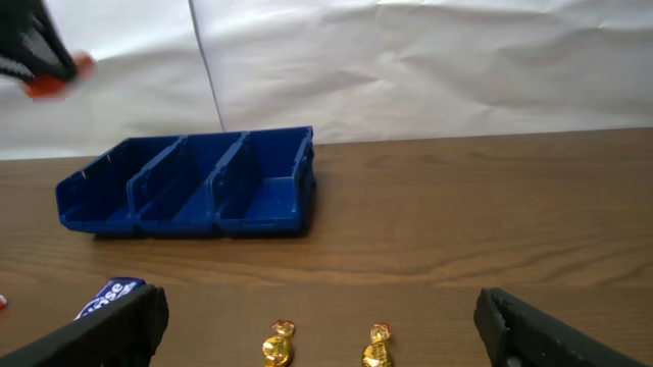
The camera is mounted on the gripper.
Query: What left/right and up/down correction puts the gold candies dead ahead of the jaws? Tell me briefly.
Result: The move is 3.9 centimetres left and 16.0 centimetres down.
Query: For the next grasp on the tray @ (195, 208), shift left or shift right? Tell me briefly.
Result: That's left.
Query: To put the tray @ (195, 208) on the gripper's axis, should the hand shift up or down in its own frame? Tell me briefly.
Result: You'd move down.
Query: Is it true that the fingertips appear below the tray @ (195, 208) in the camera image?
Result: Yes.
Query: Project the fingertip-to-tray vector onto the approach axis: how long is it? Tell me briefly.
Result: Roughly 31.8 centimetres.
